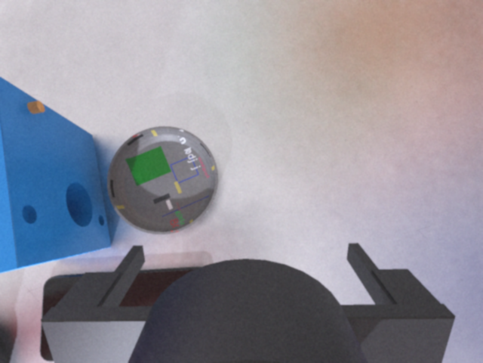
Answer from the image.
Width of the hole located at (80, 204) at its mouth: 39mm
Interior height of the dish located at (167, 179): 15mm
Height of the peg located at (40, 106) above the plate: 6mm
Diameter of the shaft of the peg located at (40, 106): 8mm
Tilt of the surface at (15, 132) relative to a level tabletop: 90 degrees
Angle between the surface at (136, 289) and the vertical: 90 degrees
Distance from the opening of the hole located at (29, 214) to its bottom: 5mm
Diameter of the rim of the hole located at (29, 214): 12mm
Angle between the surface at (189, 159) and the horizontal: 0 degrees
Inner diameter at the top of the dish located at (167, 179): 103mm
